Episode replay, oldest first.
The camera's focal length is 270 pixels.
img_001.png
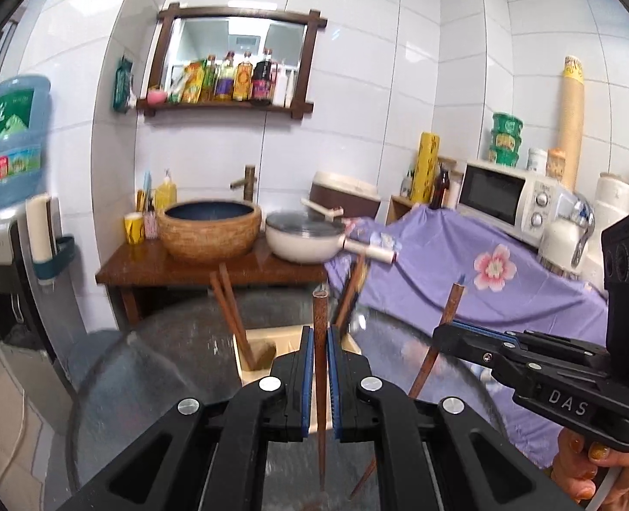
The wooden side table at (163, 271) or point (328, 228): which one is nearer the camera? wooden side table at (163, 271)
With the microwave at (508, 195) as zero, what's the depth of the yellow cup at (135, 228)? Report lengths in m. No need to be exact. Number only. 0.12
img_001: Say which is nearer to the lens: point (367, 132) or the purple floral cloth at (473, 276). purple floral cloth at (473, 276)
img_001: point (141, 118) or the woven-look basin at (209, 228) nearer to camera woven-look basin at (209, 228)
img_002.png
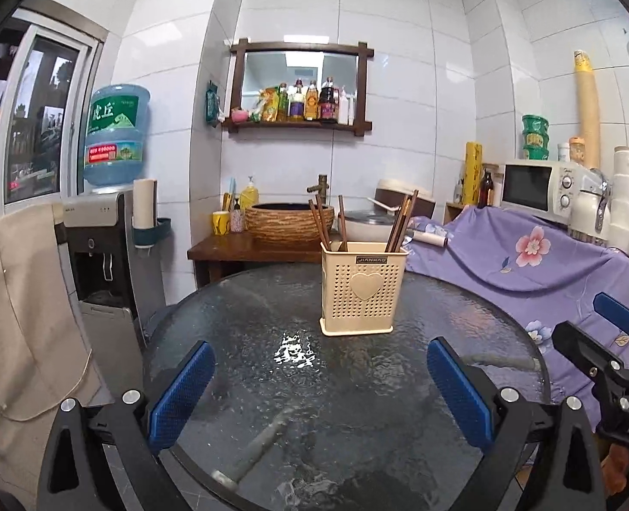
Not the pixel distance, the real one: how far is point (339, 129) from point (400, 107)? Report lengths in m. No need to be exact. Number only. 0.38
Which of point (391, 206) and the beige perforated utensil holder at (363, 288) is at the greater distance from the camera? point (391, 206)
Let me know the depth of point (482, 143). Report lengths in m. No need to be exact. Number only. 1.24
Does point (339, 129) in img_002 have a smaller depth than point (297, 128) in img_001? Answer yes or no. no
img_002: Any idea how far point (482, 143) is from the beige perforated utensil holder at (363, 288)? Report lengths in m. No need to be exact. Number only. 1.42
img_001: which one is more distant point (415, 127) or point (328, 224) point (415, 127)
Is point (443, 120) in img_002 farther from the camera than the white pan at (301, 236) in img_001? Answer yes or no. yes
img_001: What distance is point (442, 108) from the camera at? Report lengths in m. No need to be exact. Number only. 1.15
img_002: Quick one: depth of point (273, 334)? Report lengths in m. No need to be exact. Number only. 0.46
